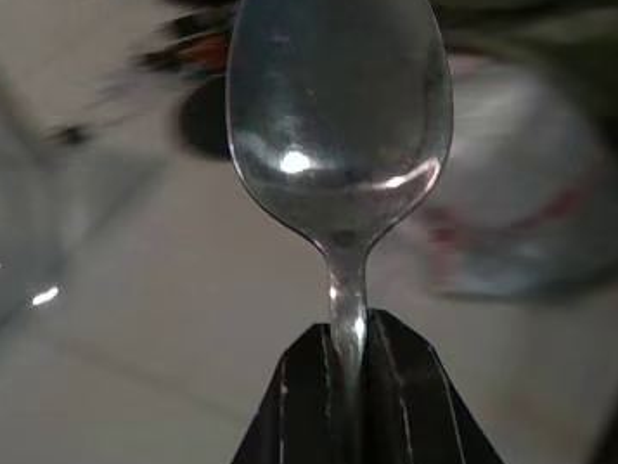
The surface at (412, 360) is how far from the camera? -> 3.4 inches.
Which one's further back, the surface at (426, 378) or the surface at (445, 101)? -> The surface at (445, 101).
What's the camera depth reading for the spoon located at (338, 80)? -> 5.0 inches.
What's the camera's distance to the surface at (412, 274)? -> 45.6 inches.
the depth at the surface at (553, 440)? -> 37.4 inches.
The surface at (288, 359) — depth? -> 3.7 inches.
